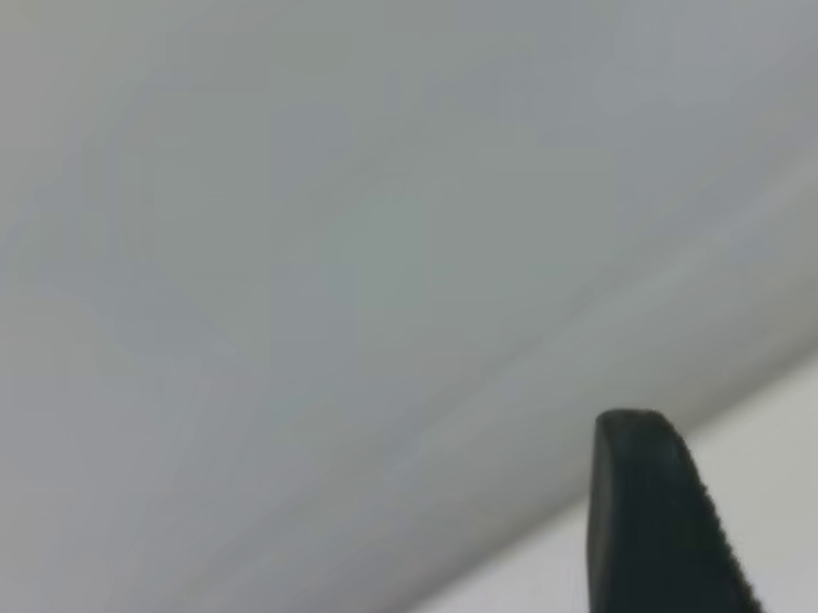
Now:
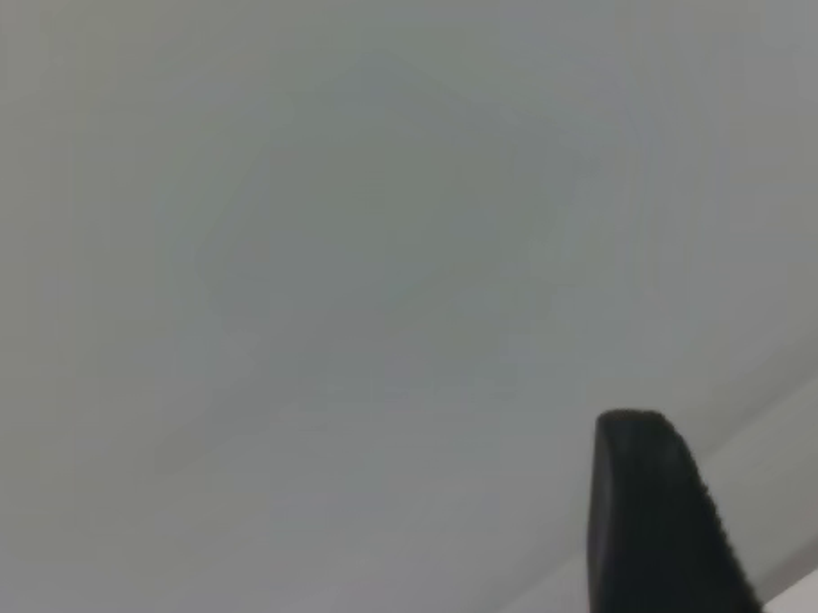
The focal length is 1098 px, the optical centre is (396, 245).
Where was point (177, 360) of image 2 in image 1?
[109, 37]
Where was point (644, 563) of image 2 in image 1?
on the gripper
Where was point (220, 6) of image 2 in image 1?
out of view
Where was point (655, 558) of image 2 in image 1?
on the gripper
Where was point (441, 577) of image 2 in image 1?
[466, 311]
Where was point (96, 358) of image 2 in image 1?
[1, 31]
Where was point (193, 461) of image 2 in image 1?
[150, 168]
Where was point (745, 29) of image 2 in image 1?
out of view
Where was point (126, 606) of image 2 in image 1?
[94, 337]
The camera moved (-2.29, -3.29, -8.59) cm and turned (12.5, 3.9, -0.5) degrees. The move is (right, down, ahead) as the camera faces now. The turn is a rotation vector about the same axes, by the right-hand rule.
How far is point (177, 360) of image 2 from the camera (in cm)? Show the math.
Match in image 1: (109, 37)
Lens distortion: small
With the camera's turn undone = (109, 37) rotated by (-12.5, -3.9, 0.5) degrees = (34, 275)
Shift in x = 34 − 177 = -143 px
Pixels from centre = 34 − 396 = -362 px
Depth = (focal length × move right − pixels from centre × move ahead) ÷ shift = (1098 × (-2.29) − (-362) × (-8.59)) ÷ (-143) = (-2514.42 − 3109.58) ÷ (-143) = -5624 ÷ (-143) = 39.3 cm
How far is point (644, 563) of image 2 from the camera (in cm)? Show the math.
Match in image 1: it moves with the camera, so can't triangulate
Estimated depth ≈ 9.2 cm
